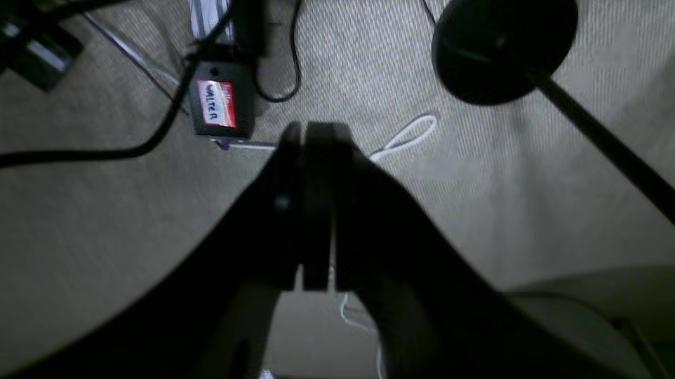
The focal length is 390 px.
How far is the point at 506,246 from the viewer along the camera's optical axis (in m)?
0.944

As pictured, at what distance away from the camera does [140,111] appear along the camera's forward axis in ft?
2.231

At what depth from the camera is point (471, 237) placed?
92.0 cm

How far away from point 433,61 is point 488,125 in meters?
0.179

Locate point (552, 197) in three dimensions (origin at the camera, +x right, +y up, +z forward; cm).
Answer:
(46.8, -1.8, 85.4)

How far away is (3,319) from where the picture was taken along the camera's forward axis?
3.405 ft

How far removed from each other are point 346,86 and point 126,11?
1.203ft

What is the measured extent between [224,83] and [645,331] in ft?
4.752

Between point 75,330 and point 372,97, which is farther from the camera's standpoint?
point 75,330

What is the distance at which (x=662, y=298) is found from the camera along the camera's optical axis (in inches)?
44.26

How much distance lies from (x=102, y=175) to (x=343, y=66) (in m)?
0.532

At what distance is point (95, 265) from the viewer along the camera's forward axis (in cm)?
92.3

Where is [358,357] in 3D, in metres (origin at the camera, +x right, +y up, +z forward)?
(0.064, -0.534, 1.228)

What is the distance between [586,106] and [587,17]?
0.166m

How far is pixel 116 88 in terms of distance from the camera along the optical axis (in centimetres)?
65.1

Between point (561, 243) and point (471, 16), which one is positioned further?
point (561, 243)

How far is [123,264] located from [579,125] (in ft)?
3.186

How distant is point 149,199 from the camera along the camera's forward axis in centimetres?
81.0

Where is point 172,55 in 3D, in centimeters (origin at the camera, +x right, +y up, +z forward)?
(-27.5, 22.3, 62.7)

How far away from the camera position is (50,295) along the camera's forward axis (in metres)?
0.985
